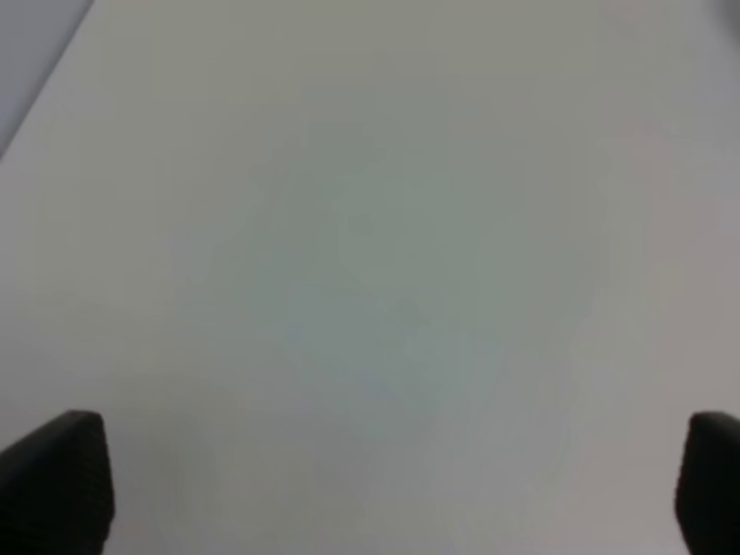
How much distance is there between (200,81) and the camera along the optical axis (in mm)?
463

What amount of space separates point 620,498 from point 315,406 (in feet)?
0.52

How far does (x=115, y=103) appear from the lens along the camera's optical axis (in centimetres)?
45.2

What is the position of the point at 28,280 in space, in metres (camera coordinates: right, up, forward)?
(-0.193, 0.001, 0.393)

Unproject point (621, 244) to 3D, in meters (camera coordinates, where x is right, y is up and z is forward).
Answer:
(0.147, 0.022, 0.424)

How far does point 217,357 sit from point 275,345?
0.03 meters

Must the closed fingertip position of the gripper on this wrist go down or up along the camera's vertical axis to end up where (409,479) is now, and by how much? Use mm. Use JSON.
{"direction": "down", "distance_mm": 68}

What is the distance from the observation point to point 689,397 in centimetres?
38.0

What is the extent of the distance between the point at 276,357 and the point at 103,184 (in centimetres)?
15.5

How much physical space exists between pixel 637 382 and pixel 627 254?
3.17 inches

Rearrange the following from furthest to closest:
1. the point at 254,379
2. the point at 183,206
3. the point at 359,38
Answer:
1. the point at 359,38
2. the point at 183,206
3. the point at 254,379

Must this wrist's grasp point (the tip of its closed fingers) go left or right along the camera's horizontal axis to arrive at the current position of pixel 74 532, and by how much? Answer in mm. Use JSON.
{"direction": "left", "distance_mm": 50}

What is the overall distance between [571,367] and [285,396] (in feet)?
0.51

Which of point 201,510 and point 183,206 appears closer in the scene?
point 201,510

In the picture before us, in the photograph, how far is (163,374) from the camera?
37.1 centimetres

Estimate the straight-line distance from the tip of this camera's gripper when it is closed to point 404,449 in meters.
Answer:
0.24

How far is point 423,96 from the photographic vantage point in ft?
1.53

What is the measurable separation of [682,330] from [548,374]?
85mm

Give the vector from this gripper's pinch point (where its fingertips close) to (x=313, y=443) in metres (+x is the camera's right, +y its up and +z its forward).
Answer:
(-0.035, -0.052, 0.233)

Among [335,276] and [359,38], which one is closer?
[335,276]

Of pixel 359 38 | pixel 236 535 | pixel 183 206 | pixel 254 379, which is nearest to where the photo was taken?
pixel 236 535

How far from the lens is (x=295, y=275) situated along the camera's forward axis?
0.40 metres

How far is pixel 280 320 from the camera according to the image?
39.0cm

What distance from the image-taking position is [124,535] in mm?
330

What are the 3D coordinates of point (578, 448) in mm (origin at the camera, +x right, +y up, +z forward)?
(104, -85, 362)

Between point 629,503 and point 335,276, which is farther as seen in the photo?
point 335,276

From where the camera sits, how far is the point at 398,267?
0.41 m
